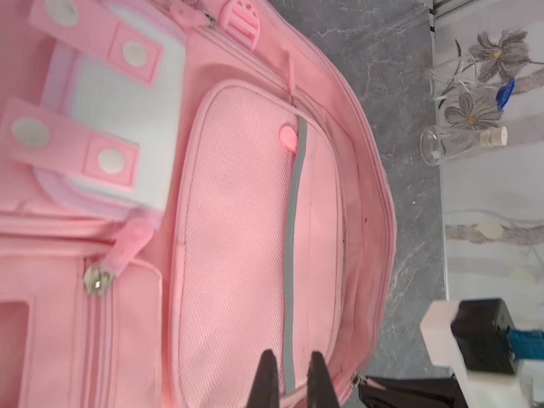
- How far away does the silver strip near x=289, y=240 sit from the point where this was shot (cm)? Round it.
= 24
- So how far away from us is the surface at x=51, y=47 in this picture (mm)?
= 151
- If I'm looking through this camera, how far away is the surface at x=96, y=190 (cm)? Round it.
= 15
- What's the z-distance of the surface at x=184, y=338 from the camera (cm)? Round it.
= 18
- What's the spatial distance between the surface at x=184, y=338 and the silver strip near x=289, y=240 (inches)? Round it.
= 4
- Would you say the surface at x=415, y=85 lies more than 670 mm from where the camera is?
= no
